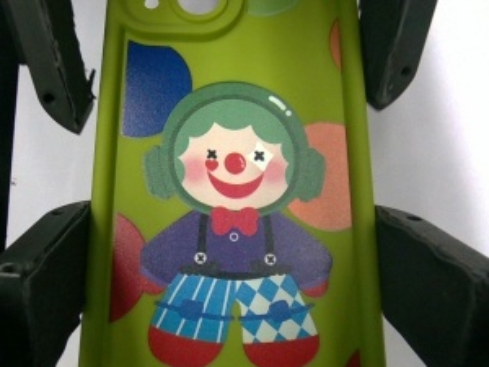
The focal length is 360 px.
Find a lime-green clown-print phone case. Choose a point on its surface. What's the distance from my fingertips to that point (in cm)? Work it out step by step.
Where the fingertips would meet: pixel (221, 216), depth ≈ 11.2 cm
Lime-green clown-print phone case: pixel (233, 304), depth ≈ 7.9 cm
Forward = object depth - fingertip depth = 7.9 - 11.2 = -3.3 cm
Right of the fingertips ≈ 0.0 cm
Down from the fingertips ≈ 1.8 cm
Total distance = sqrt(forward^2 + right^2 + down^2) = sqrt((-3.3)^2 + 0.0^2 + 1.8^2) = 3.8 cm
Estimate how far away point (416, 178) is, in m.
0.169
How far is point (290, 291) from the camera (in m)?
0.079
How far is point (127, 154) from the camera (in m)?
0.085
